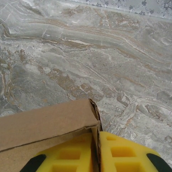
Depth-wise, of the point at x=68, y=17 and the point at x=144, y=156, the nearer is the point at x=144, y=156.
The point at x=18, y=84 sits 290 mm from the camera.
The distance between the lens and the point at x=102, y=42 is 312 mm.
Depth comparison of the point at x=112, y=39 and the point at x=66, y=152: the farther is the point at x=112, y=39.
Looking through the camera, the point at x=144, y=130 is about 244 mm away.
